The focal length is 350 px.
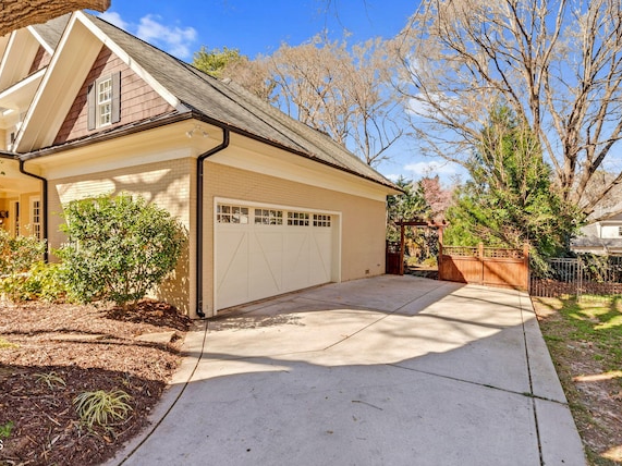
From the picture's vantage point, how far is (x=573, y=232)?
11.8 metres

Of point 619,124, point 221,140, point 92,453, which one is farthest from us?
point 619,124

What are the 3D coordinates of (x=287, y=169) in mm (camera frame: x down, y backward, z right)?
(-1586, -8611, -590)

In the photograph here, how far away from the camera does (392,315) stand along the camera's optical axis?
705cm

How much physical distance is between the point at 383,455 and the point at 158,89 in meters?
6.63

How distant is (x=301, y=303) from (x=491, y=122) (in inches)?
409

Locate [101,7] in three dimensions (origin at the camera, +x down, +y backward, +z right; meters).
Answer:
(-1.83, -2.83, -1.69)

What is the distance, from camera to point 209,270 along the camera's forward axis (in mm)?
6647

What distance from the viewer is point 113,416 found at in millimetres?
2935

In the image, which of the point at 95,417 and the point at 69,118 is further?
the point at 69,118

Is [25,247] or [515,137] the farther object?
[515,137]

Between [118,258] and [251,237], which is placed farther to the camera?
[251,237]

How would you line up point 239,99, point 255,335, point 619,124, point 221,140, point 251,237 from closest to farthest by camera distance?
point 255,335 < point 221,140 < point 251,237 < point 239,99 < point 619,124

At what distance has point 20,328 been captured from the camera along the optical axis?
5221 millimetres

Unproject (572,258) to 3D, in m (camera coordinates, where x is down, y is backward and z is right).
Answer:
(0.89, -11.96, 9.15)

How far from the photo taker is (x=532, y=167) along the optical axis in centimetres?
1114

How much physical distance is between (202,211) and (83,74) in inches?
210

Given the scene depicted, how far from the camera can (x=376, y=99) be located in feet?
71.5

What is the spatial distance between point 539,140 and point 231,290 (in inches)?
493

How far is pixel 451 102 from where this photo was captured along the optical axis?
49.1 feet

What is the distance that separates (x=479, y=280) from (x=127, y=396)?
38.0ft

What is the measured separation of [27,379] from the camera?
128 inches

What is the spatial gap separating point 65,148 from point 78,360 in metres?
5.85
